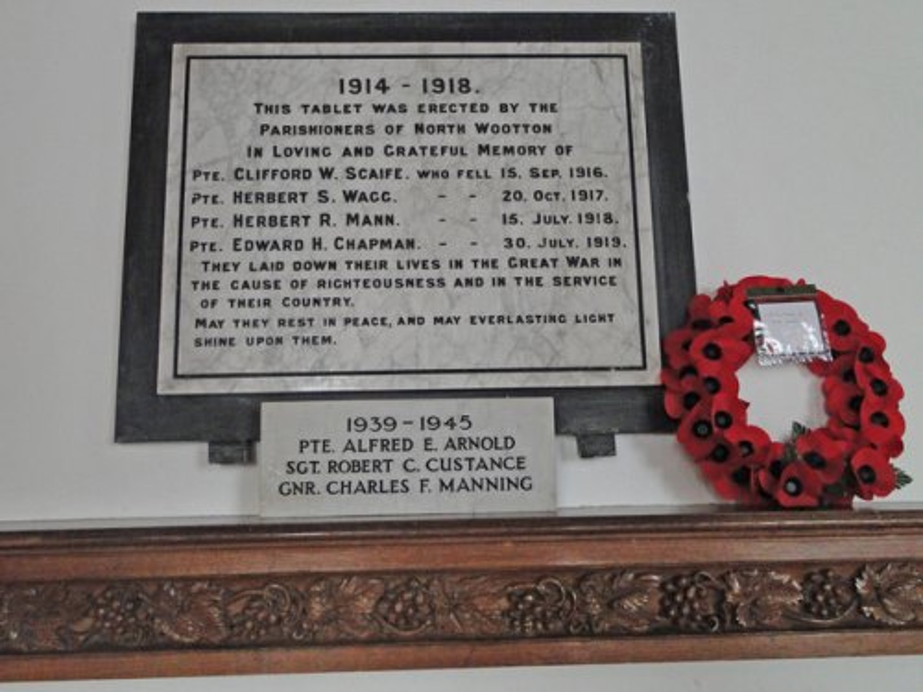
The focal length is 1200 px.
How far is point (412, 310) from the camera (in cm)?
208.4
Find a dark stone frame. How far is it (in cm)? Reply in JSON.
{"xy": [377, 30], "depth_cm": 218.3}
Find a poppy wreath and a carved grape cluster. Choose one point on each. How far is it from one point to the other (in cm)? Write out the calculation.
Poppy wreath: at (805, 451), depth ≈ 197.9 cm
Carved grape cluster: at (122, 615), depth ≈ 188.4 cm
Gap across the image ≈ 112.8 cm
Depth gap = 197.9 - 188.4 = 9.5 cm
Total distance = √(gap across the image² + depth gap²) = √(112.8² + 9.5²) = 113.2 cm
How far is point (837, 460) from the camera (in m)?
1.96
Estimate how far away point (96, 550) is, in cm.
187.8
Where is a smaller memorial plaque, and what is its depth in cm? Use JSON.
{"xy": [408, 458], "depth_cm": 200.0}
